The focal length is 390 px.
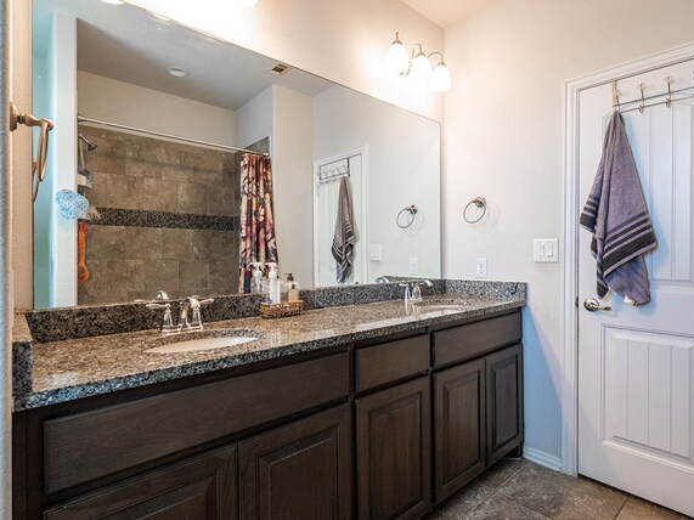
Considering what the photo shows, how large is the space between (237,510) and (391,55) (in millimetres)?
2272

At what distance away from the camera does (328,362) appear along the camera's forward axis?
1.28 meters

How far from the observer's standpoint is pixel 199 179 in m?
1.62

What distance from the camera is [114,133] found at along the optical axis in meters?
1.42

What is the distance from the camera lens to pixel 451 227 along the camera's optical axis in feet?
8.40

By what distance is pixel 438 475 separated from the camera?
1.67 m

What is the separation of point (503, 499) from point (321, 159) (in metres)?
1.91

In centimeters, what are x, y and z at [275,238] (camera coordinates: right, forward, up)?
(-34, 185, 10)

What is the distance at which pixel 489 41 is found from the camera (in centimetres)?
237

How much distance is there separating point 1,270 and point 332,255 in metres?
1.50

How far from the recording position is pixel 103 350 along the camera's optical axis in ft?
3.70

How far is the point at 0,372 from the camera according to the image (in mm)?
673

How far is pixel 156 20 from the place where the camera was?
1.48 m

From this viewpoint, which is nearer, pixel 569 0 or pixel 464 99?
pixel 569 0

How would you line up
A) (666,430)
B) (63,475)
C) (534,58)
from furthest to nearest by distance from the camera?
(534,58)
(666,430)
(63,475)

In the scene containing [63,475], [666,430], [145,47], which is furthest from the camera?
[666,430]

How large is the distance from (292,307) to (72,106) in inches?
43.3

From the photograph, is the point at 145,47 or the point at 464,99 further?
the point at 464,99

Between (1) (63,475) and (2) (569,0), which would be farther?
(2) (569,0)

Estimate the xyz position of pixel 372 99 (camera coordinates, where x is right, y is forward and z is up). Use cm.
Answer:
(15, 225, 94)

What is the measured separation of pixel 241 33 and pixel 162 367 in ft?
4.76

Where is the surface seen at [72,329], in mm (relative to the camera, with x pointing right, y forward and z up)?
(-907, 1285, -231)

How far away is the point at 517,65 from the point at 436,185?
82 cm
